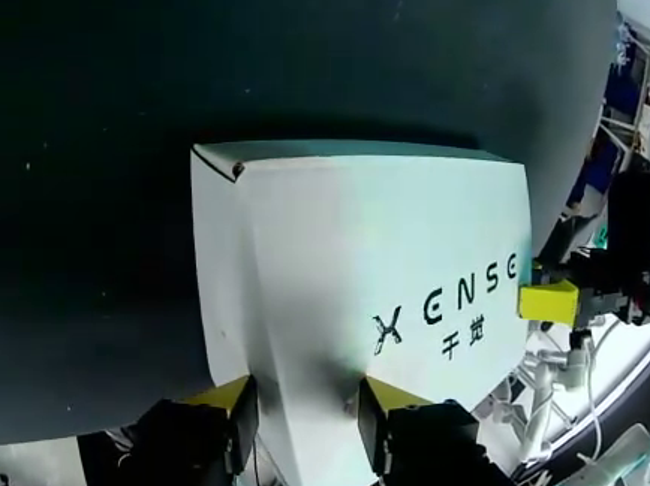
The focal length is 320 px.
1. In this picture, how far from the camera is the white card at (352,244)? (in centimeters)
Roughly 9.6 centimeters
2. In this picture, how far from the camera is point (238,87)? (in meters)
Roughly 0.102 meters
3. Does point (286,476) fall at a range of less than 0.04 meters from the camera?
No
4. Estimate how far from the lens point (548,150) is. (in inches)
Roughly 11.9 inches
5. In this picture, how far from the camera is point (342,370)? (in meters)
Roughly 0.099 meters
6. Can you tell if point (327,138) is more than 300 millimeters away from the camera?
No
